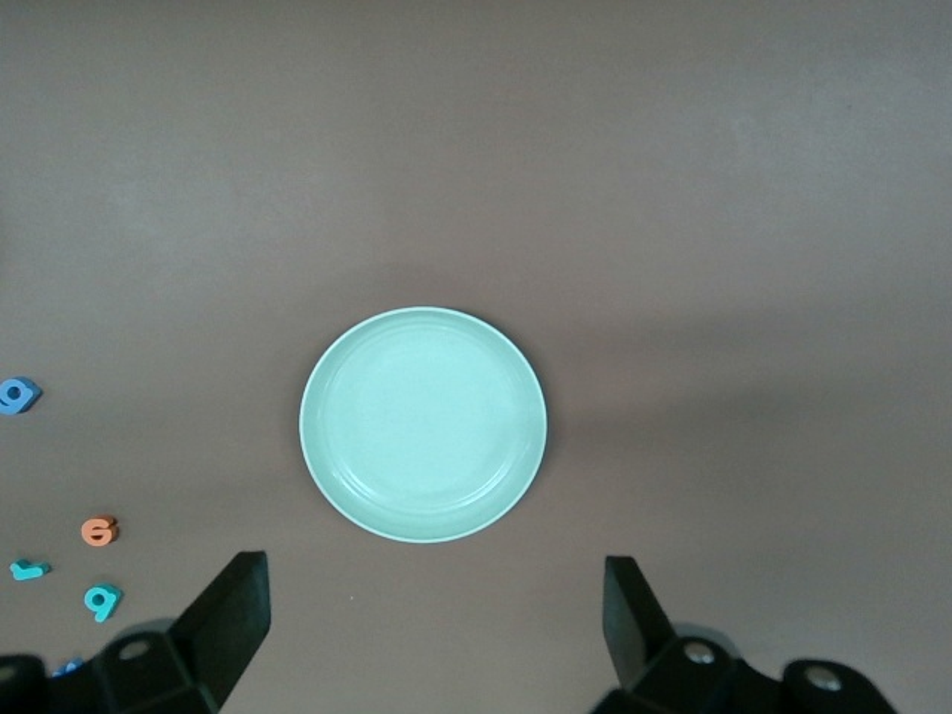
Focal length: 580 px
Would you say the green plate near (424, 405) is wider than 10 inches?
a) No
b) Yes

a

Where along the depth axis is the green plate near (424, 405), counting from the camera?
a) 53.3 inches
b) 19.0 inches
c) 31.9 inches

b

